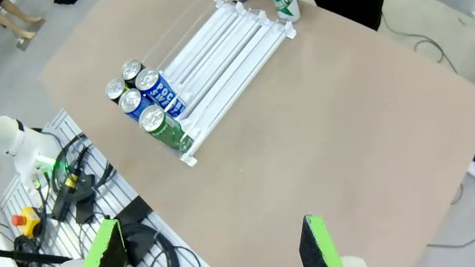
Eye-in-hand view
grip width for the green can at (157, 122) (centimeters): 4.7
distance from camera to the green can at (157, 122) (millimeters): 582
